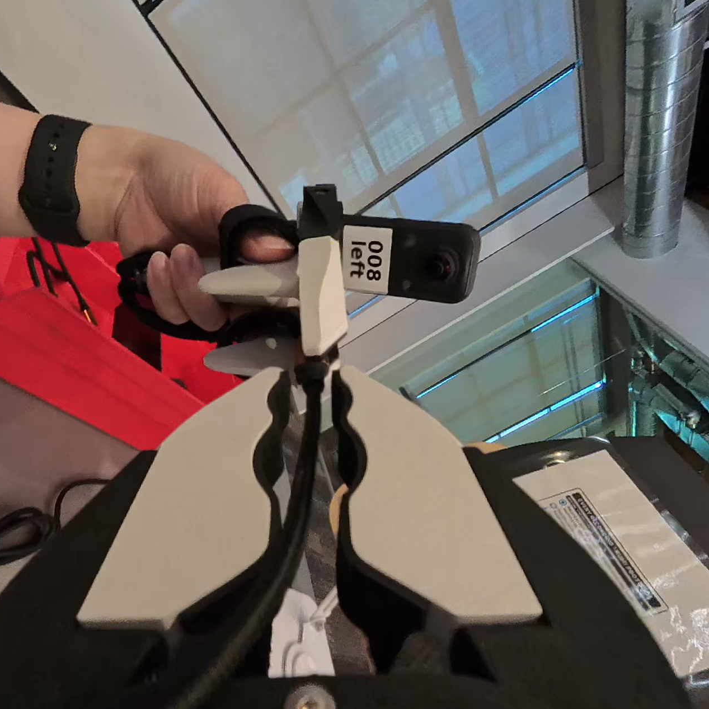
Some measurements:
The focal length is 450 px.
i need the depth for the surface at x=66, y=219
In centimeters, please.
The distance between the lens and the surface at x=66, y=219 is 23.6cm.
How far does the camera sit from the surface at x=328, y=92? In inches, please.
From the viewpoint of this photo, the surface at x=328, y=92 is 108.9in away.
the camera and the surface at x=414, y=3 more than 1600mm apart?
yes
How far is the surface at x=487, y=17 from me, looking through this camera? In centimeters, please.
Looking through the camera, the surface at x=487, y=17 is about 281.5cm away.
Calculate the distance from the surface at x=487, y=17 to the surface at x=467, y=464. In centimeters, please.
In the real scene, the surface at x=487, y=17 and the surface at x=467, y=464 are separated by 338.1cm, point to point.
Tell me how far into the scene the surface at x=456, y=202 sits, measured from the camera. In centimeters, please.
Relative to the camera, the surface at x=456, y=202 sits at a depth of 351.3cm.
